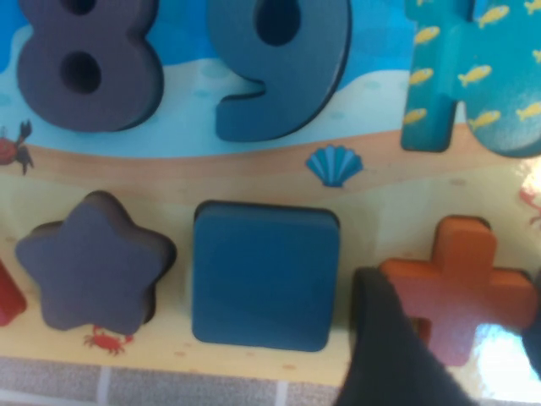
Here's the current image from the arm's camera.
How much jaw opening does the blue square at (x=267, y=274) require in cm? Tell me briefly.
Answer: Something like 3.3 centimetres.
